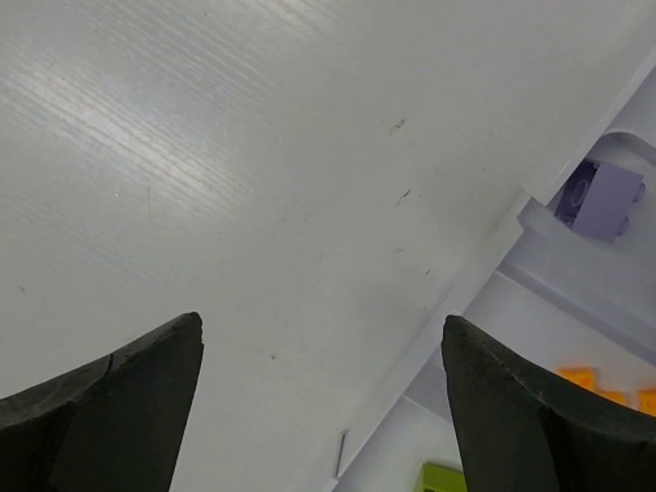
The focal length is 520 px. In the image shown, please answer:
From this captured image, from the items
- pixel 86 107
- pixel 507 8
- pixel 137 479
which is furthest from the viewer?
pixel 86 107

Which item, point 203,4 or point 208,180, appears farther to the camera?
point 208,180

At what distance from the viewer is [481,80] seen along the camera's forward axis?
0.24 meters

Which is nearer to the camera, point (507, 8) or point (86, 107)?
point (507, 8)

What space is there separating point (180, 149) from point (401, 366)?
0.17 metres

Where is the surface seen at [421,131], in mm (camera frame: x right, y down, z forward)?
(46, -57, 256)

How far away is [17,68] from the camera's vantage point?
0.28m

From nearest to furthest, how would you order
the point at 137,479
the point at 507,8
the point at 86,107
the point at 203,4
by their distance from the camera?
1. the point at 137,479
2. the point at 507,8
3. the point at 203,4
4. the point at 86,107

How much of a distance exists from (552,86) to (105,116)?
22.9 centimetres

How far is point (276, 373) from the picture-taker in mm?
307

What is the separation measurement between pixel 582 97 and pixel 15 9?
0.952 feet

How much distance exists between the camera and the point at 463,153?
0.26 m

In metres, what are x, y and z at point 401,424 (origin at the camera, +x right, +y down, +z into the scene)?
(0.044, 0.106, 0.298)

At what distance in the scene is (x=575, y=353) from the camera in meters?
0.27

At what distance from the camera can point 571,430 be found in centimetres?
6.7

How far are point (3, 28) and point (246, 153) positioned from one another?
145 mm

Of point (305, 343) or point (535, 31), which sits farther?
point (305, 343)

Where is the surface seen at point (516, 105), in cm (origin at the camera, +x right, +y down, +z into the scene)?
(9.1, -6.8, 24.6)

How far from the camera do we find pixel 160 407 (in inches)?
4.53

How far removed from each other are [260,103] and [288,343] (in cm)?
13.5

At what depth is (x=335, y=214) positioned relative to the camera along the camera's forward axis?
0.902 feet

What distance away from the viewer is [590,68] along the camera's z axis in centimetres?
23.6

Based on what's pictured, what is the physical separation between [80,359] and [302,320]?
15.1cm
